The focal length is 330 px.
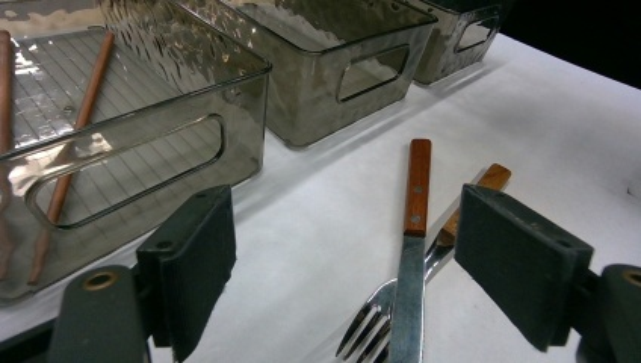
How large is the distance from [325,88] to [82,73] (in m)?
0.21

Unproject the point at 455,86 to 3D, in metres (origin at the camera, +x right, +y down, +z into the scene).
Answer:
(0.150, -0.105, 0.362)

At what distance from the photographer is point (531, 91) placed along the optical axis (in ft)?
1.26

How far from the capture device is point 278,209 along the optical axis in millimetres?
205

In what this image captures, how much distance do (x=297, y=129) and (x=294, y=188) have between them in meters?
0.04

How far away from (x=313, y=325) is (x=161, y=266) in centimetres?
11.2

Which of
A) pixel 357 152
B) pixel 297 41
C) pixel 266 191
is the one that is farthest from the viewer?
pixel 297 41

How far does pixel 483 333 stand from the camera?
0.554ft

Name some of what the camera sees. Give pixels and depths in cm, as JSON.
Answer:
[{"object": "white table", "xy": [318, 227], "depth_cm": 20.0}, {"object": "fork", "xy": [369, 330], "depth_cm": 16.0}]

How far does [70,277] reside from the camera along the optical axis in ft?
0.50

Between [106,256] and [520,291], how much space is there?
177mm

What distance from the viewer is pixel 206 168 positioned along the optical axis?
0.18 meters

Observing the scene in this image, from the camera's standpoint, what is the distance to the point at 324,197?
0.713 ft

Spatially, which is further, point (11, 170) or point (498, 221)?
point (11, 170)

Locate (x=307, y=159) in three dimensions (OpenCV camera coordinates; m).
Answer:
(-0.009, -0.016, 0.240)

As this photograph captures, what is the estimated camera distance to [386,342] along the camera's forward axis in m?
0.16

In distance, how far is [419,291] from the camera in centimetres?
17.3

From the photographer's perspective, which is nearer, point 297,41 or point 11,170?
point 11,170
